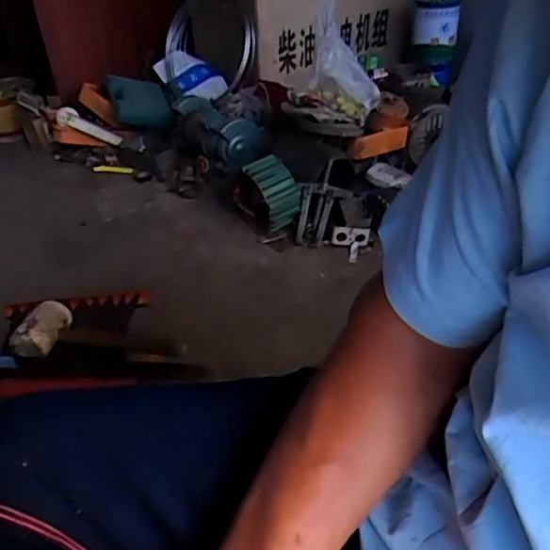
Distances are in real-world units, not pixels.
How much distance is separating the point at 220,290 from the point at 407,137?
2.127 ft

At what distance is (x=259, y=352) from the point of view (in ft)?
3.703

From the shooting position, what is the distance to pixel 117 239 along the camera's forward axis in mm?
1471

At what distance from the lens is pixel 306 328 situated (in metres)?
1.196

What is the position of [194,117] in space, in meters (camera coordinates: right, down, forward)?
(-0.221, -0.434, 1.563)

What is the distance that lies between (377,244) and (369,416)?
1025mm

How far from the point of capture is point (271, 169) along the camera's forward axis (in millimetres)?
1365

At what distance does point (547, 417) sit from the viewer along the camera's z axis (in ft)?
0.822

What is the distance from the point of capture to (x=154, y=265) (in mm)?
1378

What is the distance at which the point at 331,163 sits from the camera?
138.6cm

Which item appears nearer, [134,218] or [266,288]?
[266,288]

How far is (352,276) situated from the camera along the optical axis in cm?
131.5

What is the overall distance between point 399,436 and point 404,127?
1227 mm

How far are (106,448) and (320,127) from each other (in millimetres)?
1116

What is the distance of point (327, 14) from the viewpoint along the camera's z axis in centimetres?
132.8

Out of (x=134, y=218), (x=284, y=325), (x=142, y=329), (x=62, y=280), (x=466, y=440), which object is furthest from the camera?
(x=134, y=218)

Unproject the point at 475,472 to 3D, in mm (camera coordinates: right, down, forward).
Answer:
(120, 118, 341)

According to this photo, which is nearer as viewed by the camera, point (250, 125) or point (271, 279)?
point (271, 279)

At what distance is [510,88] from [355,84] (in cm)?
118.7

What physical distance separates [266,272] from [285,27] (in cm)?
67.5

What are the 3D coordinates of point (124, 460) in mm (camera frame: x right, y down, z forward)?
(-111, 136, 419)

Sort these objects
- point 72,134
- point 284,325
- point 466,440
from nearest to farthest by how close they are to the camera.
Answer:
point 466,440, point 284,325, point 72,134

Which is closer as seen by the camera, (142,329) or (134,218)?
(142,329)
